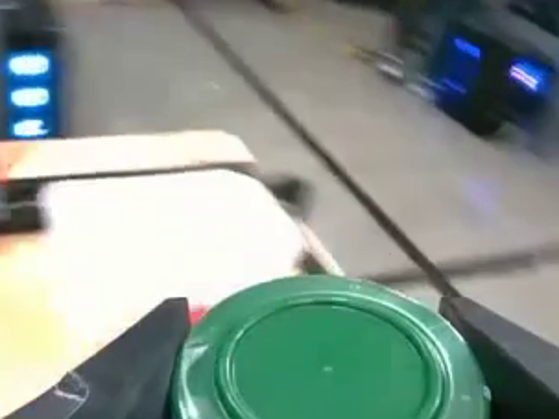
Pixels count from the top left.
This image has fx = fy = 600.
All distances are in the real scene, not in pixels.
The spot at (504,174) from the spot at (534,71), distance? approximately 2.0 ft
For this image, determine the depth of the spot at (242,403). approximately 0.3 ft
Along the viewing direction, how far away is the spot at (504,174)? approximately 9.8 ft
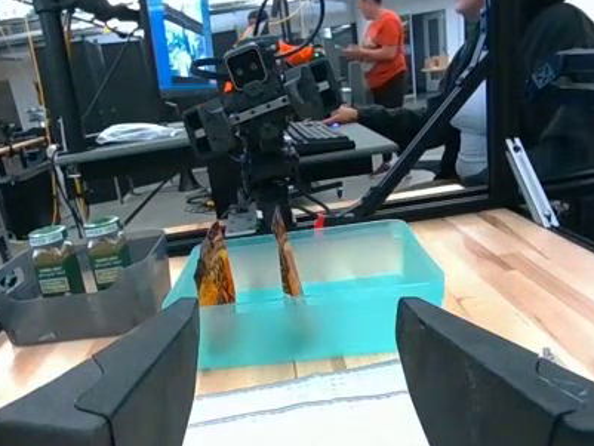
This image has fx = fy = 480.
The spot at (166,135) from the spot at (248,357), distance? approximately 2.7 ft
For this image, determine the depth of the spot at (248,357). approximately 1.4 ft
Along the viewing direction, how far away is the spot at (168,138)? approximately 3.7 ft
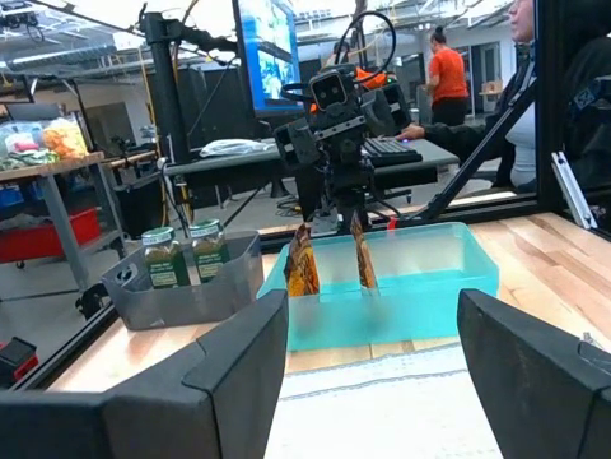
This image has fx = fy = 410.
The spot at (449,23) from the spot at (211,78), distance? approximately 12.8 ft
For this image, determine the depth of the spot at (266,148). approximately 3.9 ft
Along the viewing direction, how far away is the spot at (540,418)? approximately 0.2 ft
